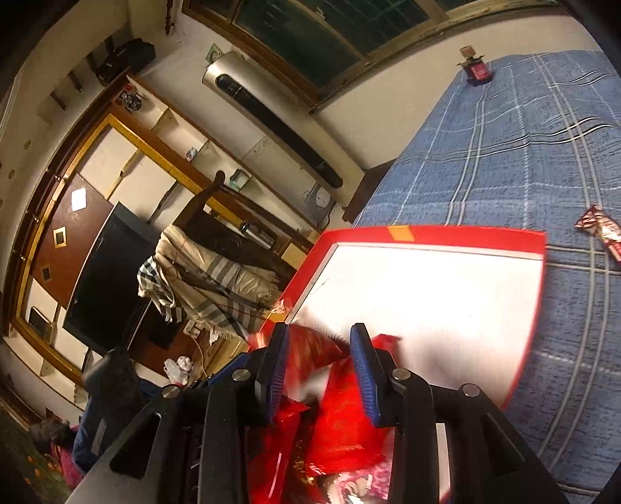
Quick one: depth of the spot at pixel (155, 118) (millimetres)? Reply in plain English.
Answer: The z-distance from the camera to the spot at pixel (155, 118) is 1484 millimetres.
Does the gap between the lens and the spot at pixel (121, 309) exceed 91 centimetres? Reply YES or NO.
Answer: YES
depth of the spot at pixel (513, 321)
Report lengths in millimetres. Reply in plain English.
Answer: The camera is separated from the spot at pixel (513, 321) by 107 millimetres.
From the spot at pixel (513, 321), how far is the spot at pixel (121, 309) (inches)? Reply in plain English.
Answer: Measured point to point, the spot at pixel (513, 321) and the spot at pixel (121, 309) are 85.1 inches apart.
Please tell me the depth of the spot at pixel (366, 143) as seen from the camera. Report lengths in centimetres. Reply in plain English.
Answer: The spot at pixel (366, 143) is at a depth of 180.3 centimetres.
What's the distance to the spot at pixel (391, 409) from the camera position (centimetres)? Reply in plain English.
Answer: The spot at pixel (391, 409) is at a depth of 6.3 centimetres.
